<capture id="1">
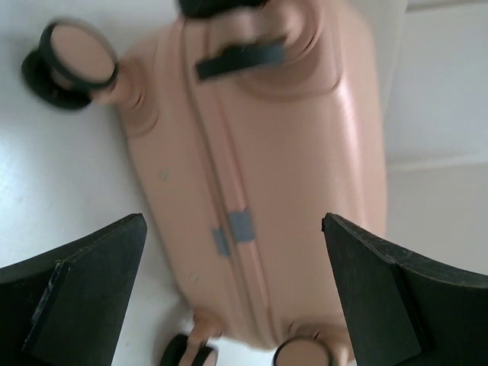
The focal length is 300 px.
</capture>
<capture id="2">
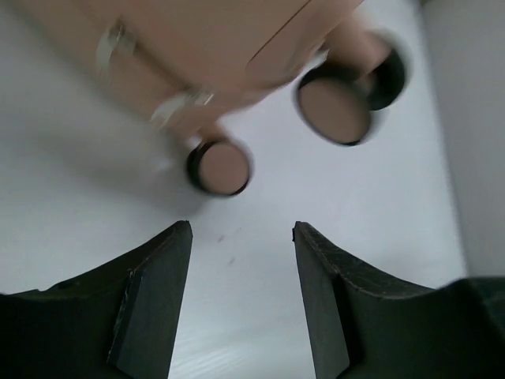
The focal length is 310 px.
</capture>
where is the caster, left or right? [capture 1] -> left
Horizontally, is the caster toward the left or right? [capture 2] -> right
